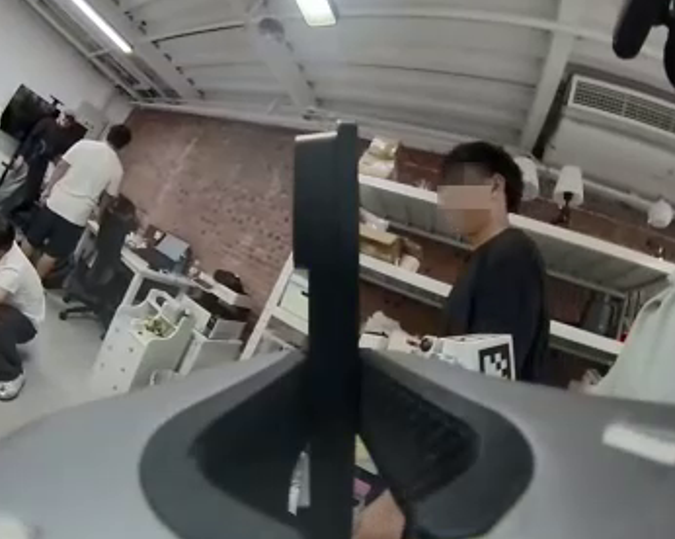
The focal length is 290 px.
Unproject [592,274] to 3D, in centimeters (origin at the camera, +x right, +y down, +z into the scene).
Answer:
(152.5, 9.4, 150.4)

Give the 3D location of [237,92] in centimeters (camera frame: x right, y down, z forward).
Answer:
(-124.9, -216.2, 309.4)

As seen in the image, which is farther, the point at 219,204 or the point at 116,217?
the point at 219,204

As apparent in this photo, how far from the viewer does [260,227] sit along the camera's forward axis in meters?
2.530

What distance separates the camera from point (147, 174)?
3.214m

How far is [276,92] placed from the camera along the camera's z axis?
280.1 cm

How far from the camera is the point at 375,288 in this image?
6.821 ft

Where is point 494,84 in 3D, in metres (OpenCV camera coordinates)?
(1.131, -1.237, 1.677)

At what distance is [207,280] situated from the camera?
197.0cm

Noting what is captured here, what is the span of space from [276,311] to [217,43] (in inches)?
105.75

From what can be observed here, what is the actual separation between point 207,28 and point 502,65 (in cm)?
255.1

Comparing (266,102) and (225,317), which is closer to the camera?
(225,317)

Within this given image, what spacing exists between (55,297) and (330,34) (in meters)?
3.316

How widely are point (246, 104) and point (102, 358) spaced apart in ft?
9.810

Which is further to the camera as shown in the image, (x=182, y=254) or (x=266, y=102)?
(x=266, y=102)

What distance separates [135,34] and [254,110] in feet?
5.975

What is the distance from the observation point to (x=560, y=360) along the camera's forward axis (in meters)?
1.616

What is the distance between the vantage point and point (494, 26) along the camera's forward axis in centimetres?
124.6

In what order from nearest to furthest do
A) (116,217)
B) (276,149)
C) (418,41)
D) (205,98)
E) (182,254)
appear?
1. (418,41)
2. (116,217)
3. (182,254)
4. (276,149)
5. (205,98)

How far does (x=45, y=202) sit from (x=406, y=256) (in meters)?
2.690

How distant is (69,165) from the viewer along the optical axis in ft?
5.590

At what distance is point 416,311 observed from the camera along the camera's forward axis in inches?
77.42

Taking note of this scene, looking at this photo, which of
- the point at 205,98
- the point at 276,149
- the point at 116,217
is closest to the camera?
the point at 116,217
